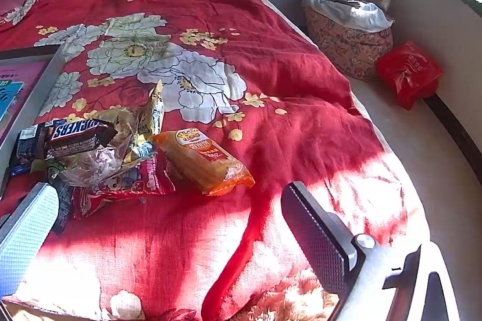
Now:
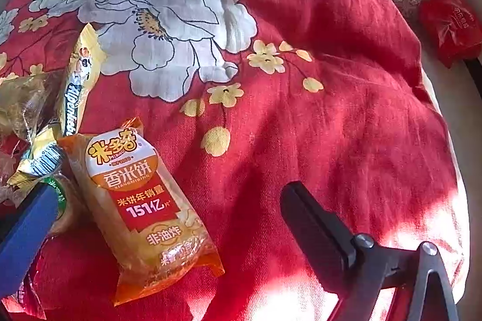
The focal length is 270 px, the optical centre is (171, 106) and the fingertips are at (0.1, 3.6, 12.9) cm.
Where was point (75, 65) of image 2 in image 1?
[155, 101]
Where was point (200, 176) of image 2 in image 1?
[231, 148]
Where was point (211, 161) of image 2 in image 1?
[235, 142]
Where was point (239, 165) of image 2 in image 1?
[248, 147]
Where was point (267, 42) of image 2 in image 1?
[252, 94]
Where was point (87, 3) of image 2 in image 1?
[143, 71]
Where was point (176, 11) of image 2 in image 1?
[200, 77]
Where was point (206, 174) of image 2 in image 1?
[234, 147]
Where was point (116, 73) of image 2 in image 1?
[171, 110]
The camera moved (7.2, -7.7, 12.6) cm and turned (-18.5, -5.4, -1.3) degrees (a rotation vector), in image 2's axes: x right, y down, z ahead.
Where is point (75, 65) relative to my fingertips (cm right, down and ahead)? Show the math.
Same point in image 1: (155, 101)
Lens distortion: small
Corrected for the turn = (155, 101) rotated by (18.5, 5.4, 1.3) degrees = (182, 10)
Parallax in x = 182 - 75 = 107 px
Pixels from centre = 182 - 171 = 11 px
Depth = (focal length * move right - pixels from centre * move ahead) / parallax = (270 * 7.2 - 11 * 12.6) / 107 = (1944 - 138.6) / 107 = 1805.4 / 107 = 16.9 cm
Right of the camera ≈ -6.3 cm
Down from the camera ≈ -2.7 cm
Offset = (right, down, depth) - fingertips = (-6.3, -2.7, 16.9) - (0.1, 3.6, 12.9) = (-6.4, -6.3, 4.0) cm
If I closed now, would that point be between the fingertips? no
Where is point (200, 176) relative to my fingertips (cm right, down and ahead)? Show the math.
Same point in image 1: (231, 148)
Lens distortion: small
Corrected for the turn = (231, 148) rotated by (18.5, 5.4, 1.3) degrees = (259, 62)
Parallax in y = 62 - 176 = -114 px
Pixels from centre = 62 - 106 = -44 px
Depth = (focal length * move down - pixels from centre * move ahead) / parallax = (270 * (-7.7) - (-44) * 12.6) / (-114) = (-2079 - (-554.4)) / (-114) = -1524.6 / (-114) = 13.4 cm
Right of the camera = (x - centre x) * depth / focal length = (200 - 171) * 13.4 / 270 = 1.4 cm
Down from the camera = (y - centre y) * depth / focal length = (176 - 106) * 13.4 / 270 = 3.5 cm
Offset = (right, down, depth) - fingertips = (1.4, 3.5, 13.4) - (0.1, 3.6, 12.9) = (1.3, -0.1, 0.5) cm
If I closed now, would that point be between the fingertips? yes
